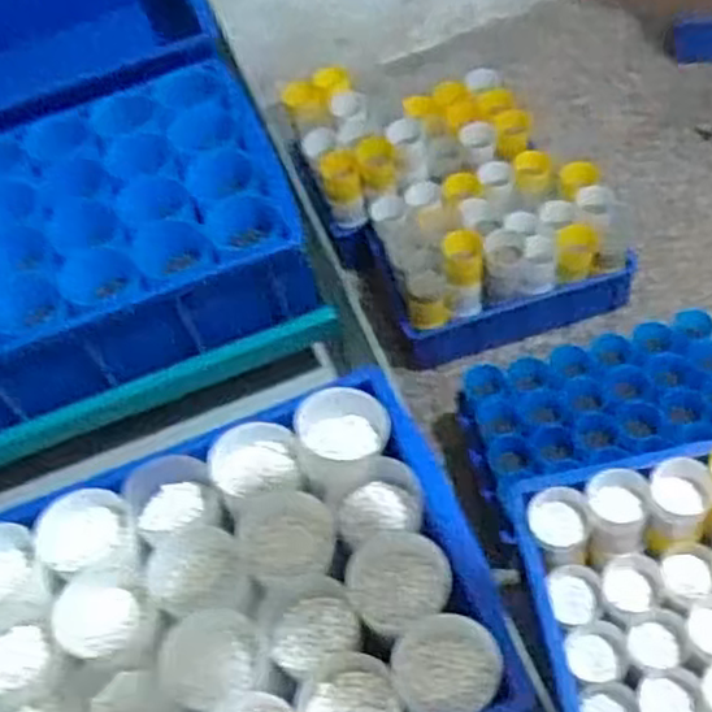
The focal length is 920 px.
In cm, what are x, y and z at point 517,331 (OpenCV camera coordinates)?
(26.2, -3.7, 148.8)

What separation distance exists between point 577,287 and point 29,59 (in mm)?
839

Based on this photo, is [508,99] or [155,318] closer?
[155,318]

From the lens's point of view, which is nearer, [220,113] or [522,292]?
[220,113]

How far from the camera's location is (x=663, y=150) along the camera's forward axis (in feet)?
5.527

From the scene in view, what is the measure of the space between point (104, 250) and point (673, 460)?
581 mm

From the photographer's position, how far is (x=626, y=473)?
917mm

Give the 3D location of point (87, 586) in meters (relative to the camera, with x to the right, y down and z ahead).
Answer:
(-0.182, 0.158, 0.628)

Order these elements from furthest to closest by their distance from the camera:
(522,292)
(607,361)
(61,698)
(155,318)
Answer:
(522,292) → (607,361) → (155,318) → (61,698)

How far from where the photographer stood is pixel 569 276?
1.438 metres

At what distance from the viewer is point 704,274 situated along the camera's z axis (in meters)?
1.546

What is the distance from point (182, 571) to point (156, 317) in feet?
0.771

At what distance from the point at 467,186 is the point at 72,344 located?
34.36 inches

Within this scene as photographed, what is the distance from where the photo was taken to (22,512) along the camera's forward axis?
647mm

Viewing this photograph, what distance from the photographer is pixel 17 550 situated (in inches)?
25.75

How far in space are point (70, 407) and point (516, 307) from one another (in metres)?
0.826

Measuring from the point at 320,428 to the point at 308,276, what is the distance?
0.164m

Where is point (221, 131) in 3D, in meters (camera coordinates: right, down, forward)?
(-0.117, -0.195, 0.844)

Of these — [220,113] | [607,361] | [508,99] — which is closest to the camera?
[220,113]

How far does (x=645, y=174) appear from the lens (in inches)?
65.34

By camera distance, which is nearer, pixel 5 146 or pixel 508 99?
pixel 5 146

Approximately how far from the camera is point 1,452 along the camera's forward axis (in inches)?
32.06

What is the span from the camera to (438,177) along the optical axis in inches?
61.45
